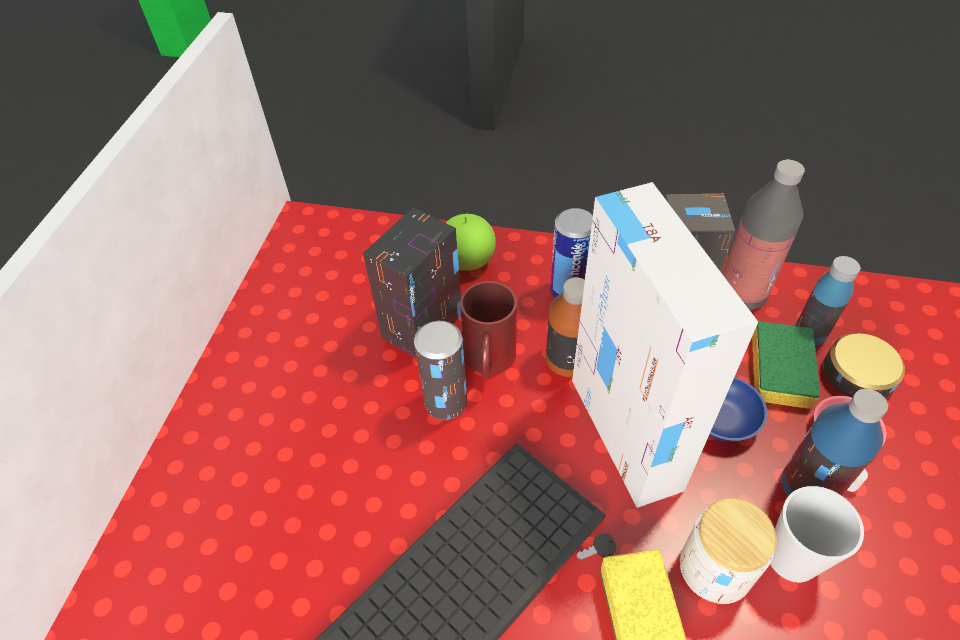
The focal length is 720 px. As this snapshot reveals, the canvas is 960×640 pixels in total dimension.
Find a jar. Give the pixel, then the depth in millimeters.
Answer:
(727, 550), 661 millimeters

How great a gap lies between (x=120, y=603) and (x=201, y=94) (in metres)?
0.580

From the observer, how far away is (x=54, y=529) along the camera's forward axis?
28.28 inches

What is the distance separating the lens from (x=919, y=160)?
7.148 ft

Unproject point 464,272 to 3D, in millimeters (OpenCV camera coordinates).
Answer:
(-22, -68, 1025)

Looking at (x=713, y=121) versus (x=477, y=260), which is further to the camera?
(x=713, y=121)

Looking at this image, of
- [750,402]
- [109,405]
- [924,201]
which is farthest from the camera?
[924,201]

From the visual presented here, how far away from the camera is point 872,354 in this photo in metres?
0.872

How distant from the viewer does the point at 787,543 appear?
689 mm

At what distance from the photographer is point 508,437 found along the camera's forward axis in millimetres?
855

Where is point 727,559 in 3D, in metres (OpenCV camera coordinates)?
(0.226, 0.219, 0.656)

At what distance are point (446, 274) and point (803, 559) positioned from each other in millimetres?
493

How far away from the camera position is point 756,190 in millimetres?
2116

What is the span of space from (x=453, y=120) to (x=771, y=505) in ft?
6.074

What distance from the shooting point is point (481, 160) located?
88.25 inches

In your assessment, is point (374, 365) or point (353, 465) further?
point (374, 365)

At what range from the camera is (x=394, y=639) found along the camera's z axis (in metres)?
0.700

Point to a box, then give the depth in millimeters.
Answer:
(414,277), 819 millimeters

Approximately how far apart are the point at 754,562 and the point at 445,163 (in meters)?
1.773
